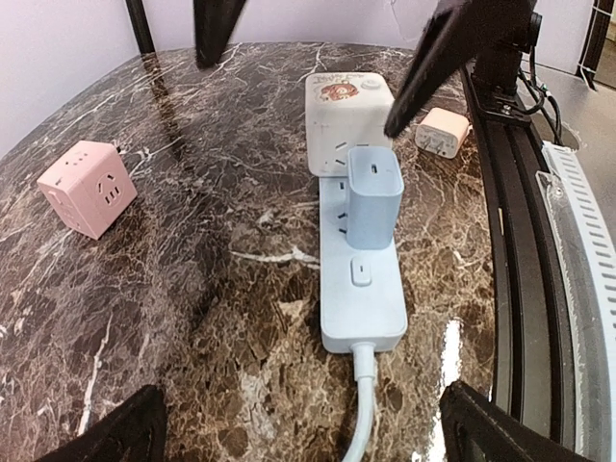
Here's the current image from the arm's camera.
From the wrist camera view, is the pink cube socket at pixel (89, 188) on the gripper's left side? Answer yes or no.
yes
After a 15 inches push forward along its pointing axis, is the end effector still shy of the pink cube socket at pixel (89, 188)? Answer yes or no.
no
